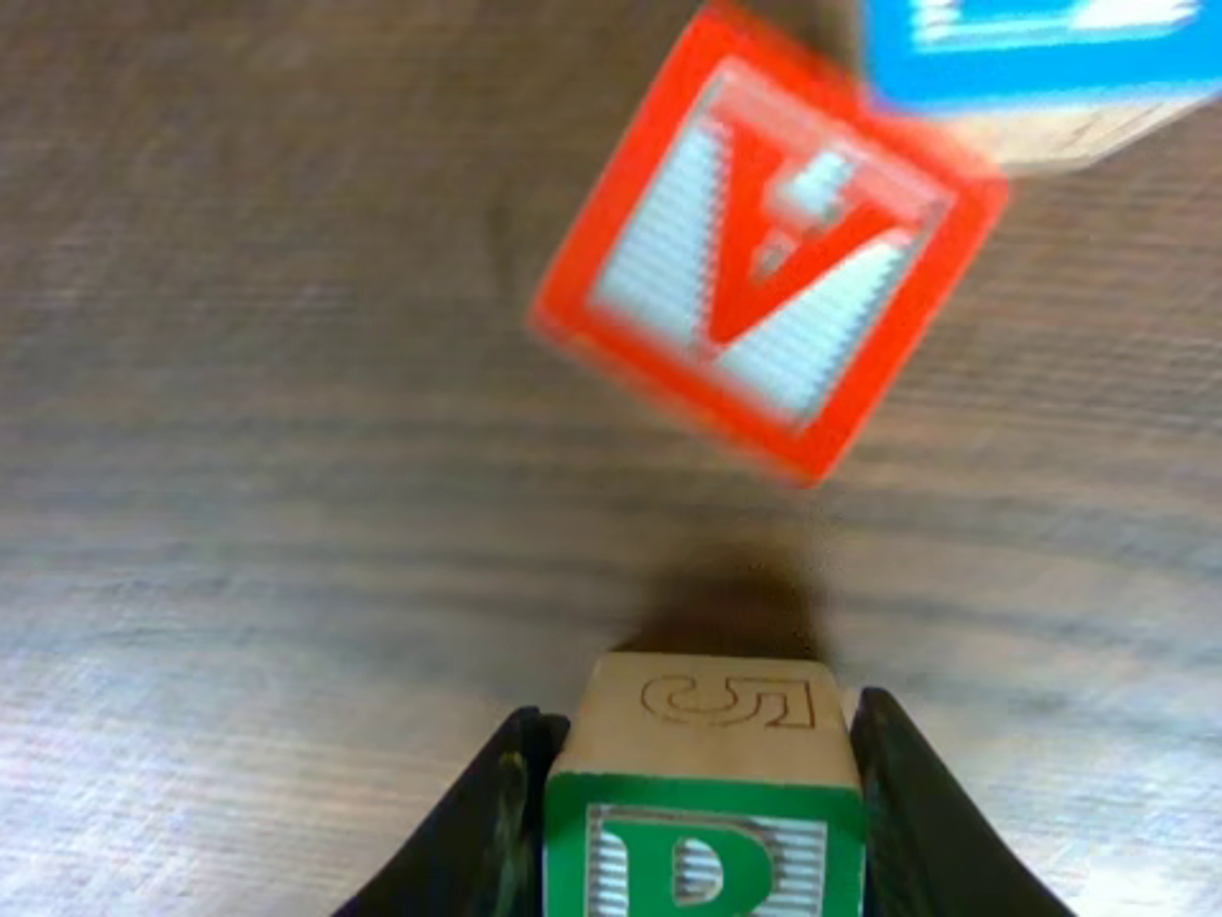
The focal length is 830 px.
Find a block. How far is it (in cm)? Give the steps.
Location: (701, 785)
Edge pixels: (548, 784), (859, 784)
Size in pixels = 859 - 548 = 311 px
True size ≈ 2.9 cm
Distance from the camera = focal length · true size / size in pixels = 830 · 2.9 / 311 = 7.7 cm
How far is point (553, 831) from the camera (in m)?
0.076
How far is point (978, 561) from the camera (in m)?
0.106
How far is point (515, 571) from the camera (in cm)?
11.0
